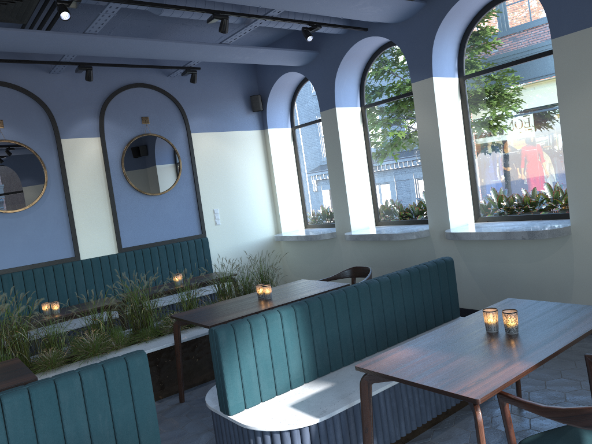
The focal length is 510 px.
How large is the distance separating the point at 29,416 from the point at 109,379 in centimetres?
36

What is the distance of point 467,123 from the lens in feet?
19.3

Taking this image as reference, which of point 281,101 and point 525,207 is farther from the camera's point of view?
point 281,101

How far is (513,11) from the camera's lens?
5.30 m

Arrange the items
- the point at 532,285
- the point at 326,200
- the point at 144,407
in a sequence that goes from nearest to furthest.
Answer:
1. the point at 144,407
2. the point at 532,285
3. the point at 326,200

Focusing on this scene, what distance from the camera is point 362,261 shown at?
22.6 feet

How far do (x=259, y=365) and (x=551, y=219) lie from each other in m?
3.75

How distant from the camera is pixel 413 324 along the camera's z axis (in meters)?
3.84

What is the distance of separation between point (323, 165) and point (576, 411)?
20.9ft

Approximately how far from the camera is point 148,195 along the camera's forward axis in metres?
7.03

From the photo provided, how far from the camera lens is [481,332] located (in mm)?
2793

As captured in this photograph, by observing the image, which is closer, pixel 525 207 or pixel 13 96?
pixel 525 207

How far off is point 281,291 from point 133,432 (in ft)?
7.63

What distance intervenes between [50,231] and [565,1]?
5.99 metres

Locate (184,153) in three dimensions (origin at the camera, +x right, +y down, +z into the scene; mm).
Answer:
(-1603, -987, 7385)

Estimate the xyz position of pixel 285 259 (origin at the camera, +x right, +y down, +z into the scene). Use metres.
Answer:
(-0.17, 0.61, 8.30)

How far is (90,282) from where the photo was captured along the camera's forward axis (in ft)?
21.2

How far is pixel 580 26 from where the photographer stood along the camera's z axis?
437 cm

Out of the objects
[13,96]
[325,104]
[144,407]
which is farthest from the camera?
[325,104]

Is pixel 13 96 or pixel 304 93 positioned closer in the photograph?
pixel 13 96

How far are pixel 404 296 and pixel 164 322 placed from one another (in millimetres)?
2334

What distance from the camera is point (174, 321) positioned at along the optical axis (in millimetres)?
4788

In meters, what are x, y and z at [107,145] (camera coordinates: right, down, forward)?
(-2.47, -1.00, 6.72)
